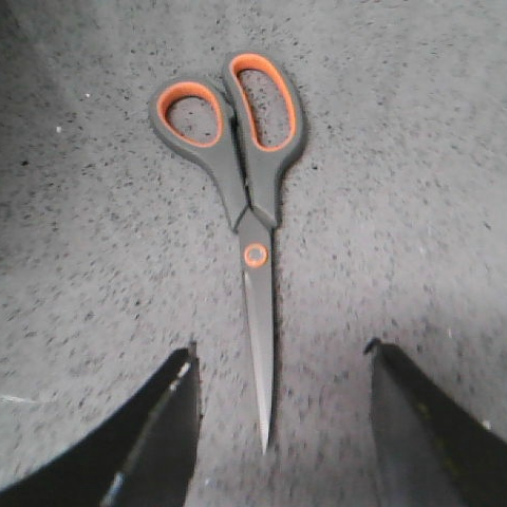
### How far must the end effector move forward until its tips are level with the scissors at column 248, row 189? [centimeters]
15.2 cm

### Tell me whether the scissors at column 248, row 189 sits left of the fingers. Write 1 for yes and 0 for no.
1

